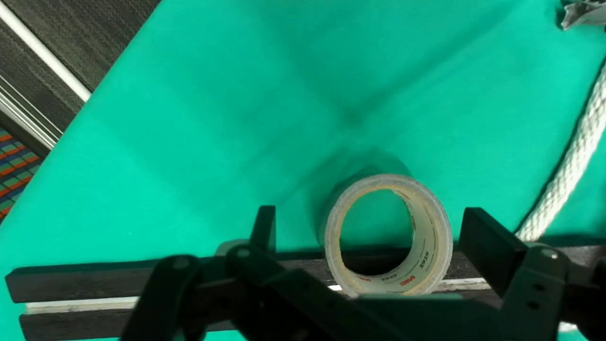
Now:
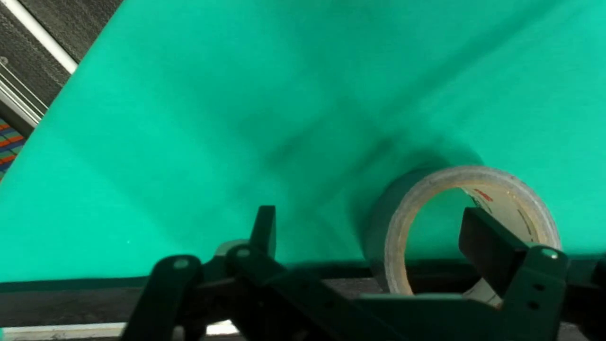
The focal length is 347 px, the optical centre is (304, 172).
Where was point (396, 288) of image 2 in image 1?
[333, 265]
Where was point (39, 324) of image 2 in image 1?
[58, 299]
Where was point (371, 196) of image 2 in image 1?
[323, 196]
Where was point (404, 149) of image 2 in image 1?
[347, 159]
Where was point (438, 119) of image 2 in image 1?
[372, 136]
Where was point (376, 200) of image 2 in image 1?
[326, 198]
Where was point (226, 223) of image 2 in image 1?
[208, 218]
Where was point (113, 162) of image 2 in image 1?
[118, 170]
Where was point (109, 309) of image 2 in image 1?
[115, 286]
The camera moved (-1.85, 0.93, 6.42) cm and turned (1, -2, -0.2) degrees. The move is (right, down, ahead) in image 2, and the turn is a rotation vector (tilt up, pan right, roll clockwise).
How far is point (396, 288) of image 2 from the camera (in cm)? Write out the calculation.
In image 1: (333, 265)
Lens distortion: small
With the camera's turn undone = (333, 265) rotated by (-1, 2, 0.2) degrees = (345, 272)
Disparity in x = 345 - 396 = -51 px
Pixels from centre = 345 - 304 = 41 px
Depth = (focal length * move right - pixels from centre * move ahead) / disparity = (347 * (-1.85) - 41 * 6.42) / (-51) = (-641.95 - 263.22) / (-51) = -905.17 / (-51) = 17.7 cm
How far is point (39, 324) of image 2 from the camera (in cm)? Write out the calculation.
In image 1: (58, 299)
Lens distortion: small
With the camera's turn undone = (58, 299) rotated by (-1, 2, 0.2) degrees = (74, 302)
Disparity in x = 74 - 39 = 35 px
Pixels from centre = 74 - 304 = -230 px
Depth = (focal length * move right - pixels from centre * move ahead) / disparity = (347 * (-1.85) - (-230) * 6.42) / 35 = (-641.95 - (-1476.6)) / 35 = 834.65 / 35 = 23.8 cm
